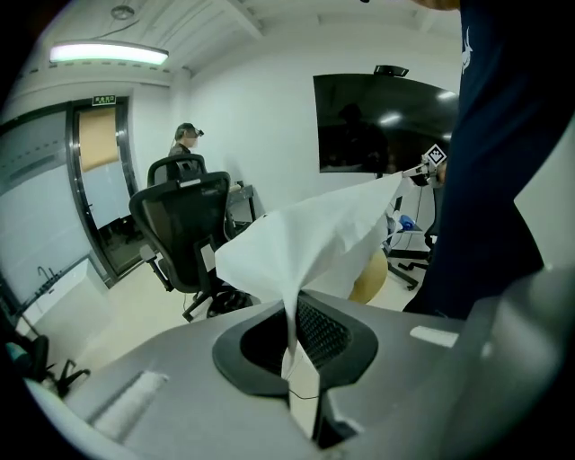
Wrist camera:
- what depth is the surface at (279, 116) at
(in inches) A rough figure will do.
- That's 48 inches.
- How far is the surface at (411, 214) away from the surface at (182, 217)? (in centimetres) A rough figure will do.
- The distance is about 190 centimetres.
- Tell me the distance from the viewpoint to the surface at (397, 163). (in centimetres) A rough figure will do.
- Somewhere near 74 centimetres.
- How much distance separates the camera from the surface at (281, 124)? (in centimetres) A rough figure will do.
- Roughly 125 centimetres from the viewpoint.
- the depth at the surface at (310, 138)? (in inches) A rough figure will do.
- That's 49 inches.
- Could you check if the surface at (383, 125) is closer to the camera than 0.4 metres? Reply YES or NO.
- NO
